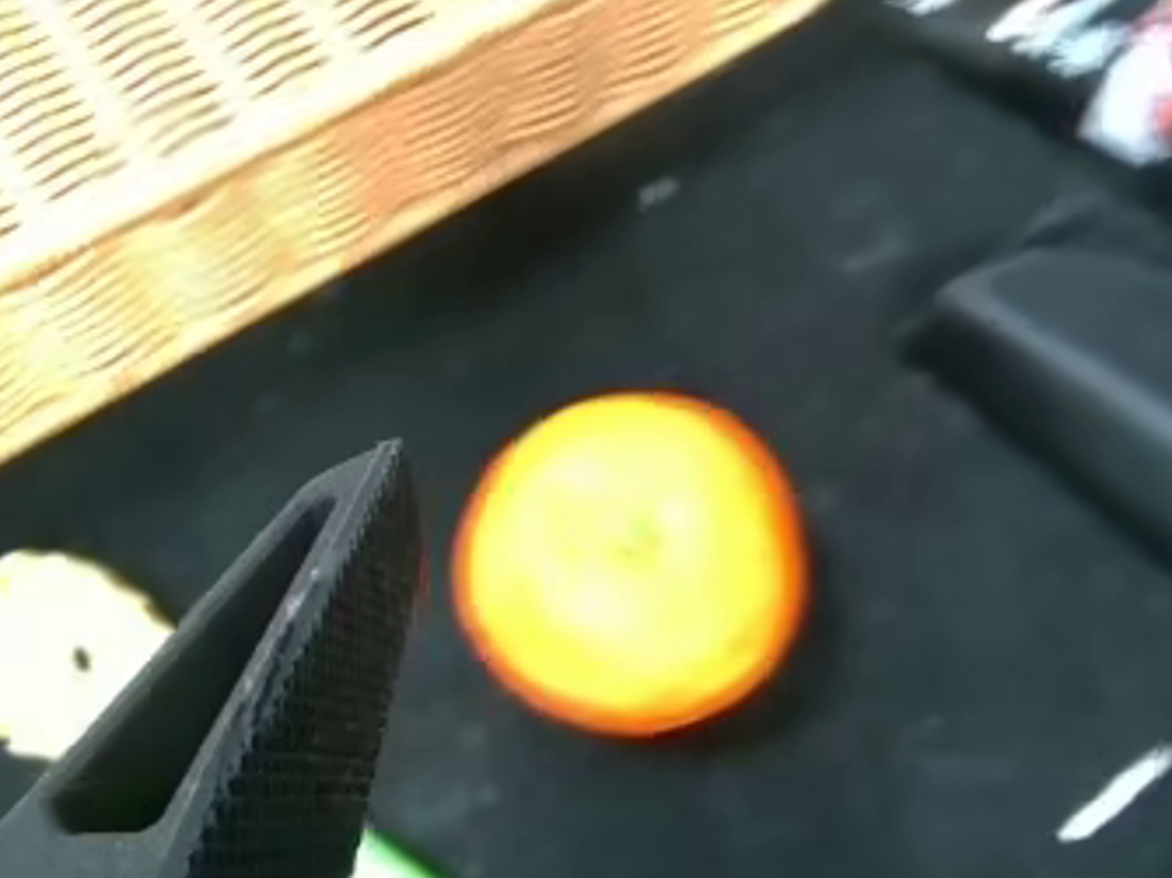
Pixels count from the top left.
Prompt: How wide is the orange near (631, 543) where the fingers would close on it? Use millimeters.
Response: 75

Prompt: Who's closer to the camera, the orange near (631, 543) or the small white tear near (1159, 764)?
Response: orange

